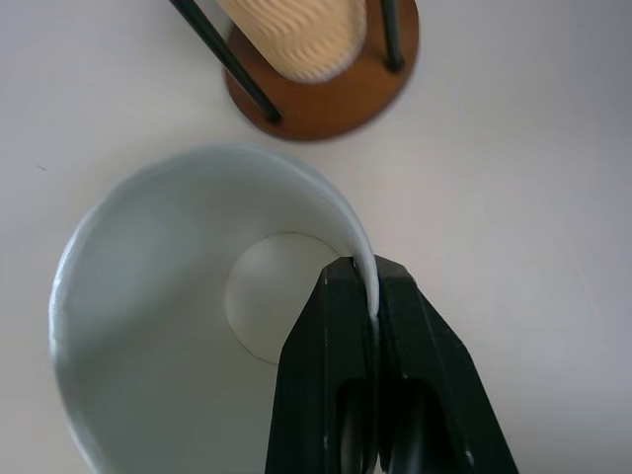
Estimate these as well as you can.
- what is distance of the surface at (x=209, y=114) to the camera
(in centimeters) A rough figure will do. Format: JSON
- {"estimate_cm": 23}
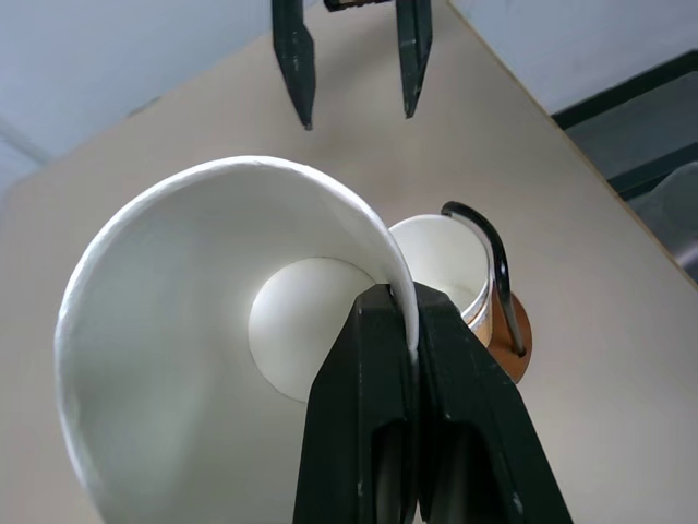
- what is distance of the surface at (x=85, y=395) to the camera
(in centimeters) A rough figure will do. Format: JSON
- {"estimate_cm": 7}
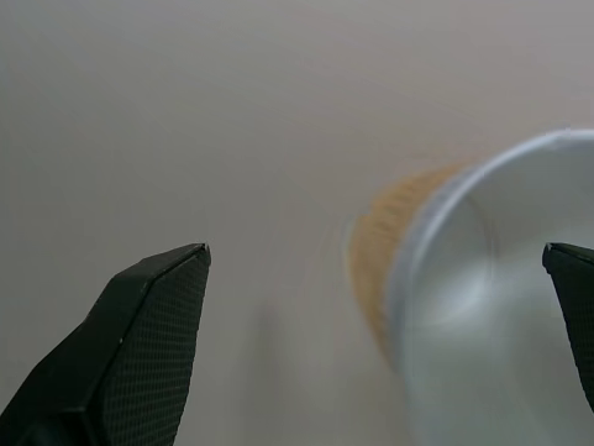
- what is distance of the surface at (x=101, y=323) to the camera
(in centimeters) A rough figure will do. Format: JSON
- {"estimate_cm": 7}
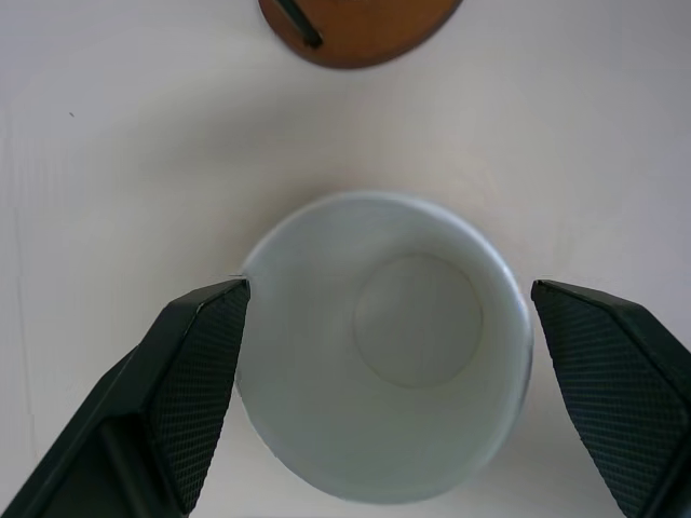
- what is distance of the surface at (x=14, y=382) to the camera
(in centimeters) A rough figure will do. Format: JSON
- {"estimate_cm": 28}
